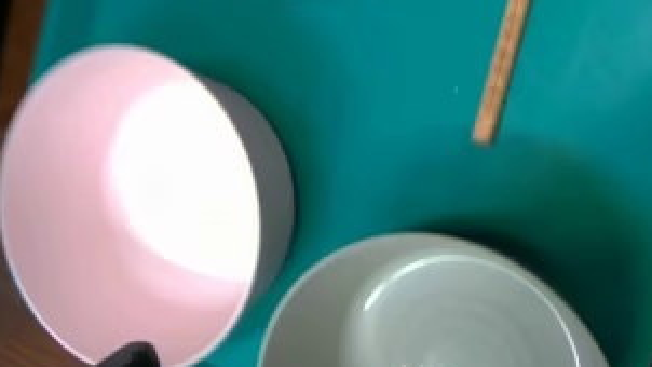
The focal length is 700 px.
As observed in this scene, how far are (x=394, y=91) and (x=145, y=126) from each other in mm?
113

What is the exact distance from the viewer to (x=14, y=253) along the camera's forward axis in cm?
28.9

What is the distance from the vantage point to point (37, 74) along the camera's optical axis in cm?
32.2

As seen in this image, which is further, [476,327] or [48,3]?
[48,3]

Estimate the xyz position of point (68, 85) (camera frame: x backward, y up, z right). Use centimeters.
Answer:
(-27.8, 3.8, -9.8)

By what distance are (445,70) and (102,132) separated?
151 millimetres

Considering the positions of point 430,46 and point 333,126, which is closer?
point 430,46

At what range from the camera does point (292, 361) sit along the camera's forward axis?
25.1cm

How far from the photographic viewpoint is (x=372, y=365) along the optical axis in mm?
273

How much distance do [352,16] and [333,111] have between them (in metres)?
0.037

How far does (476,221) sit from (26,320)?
0.234 metres

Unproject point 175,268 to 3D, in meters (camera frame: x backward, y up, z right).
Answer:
(-0.311, -0.036, -0.063)

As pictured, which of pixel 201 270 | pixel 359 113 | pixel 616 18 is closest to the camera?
pixel 616 18

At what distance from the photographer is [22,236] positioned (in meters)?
0.292

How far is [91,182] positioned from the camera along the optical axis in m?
0.314

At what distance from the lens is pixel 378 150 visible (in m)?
0.266

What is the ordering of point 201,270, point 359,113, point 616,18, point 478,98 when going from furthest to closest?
1. point 201,270
2. point 359,113
3. point 478,98
4. point 616,18

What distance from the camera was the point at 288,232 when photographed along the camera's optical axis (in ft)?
0.891

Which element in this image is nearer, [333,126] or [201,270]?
[333,126]

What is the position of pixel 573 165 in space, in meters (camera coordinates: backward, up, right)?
(-0.235, 0.006, 0.085)

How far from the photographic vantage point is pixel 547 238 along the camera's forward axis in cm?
24.2

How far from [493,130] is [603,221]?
0.049 metres
